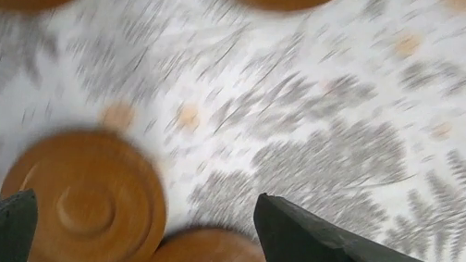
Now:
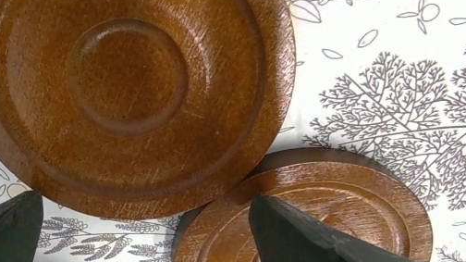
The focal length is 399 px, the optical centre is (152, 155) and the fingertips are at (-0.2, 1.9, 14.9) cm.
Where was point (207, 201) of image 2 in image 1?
out of view
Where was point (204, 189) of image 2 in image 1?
[138, 256]
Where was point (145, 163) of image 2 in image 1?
[101, 250]
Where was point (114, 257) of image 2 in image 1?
out of view
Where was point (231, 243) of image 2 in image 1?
out of view
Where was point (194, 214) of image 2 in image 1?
out of view
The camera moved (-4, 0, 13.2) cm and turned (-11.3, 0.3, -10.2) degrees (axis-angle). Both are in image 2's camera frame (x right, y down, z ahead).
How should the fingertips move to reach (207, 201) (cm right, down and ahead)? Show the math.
Match in image 1: out of view, so can't triangulate
Estimated depth ≈ 15.2 cm
Right of the camera = (x - centre x) · depth / focal length = (207 - 152) · 15.2 / 399 = 2.1 cm
Down from the camera = (y - centre y) · depth / focal length = (201 - 155) · 15.2 / 399 = 1.8 cm
From the fingertips = (right, down, depth) - fingertips = (2.1, 1.8, 15.2) - (-0.2, 1.9, 14.9) = (2.3, -0.1, 0.3) cm
Would the fingertips close on that exact spot? maybe
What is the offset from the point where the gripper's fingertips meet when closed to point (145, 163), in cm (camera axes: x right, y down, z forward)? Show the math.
Match in image 1: (101, 250)
Lens distortion: small
Without the rotation = (101, 250) rotated by (11.3, -0.3, 10.2) degrees = (91, 160)
Parallax in x = 91 - 145 = -54 px
Pixels from centre = 91 - 152 = -61 px
Depth = (focal length · move right - pixels from centre · move ahead) / parallax = (399 · (-4) - (-61) · 13.2) / (-54) = (-1596 - (-805.2)) / (-54) = -790.8 / (-54) = 14.6 cm
Right of the camera = (x - centre x) · depth / focal length = (145 - 152) · 14.6 / 399 = -0.3 cm
Down from the camera = (y - centre y) · depth / focal length = (163 - 155) · 14.6 / 399 = 0.3 cm
From the fingertips = (right, down, depth) - fingertips = (-0.3, 0.3, 14.6) - (-0.2, 1.9, 14.9) = (-0.1, -1.6, -0.3) cm
Would the fingertips close on that exact spot? maybe
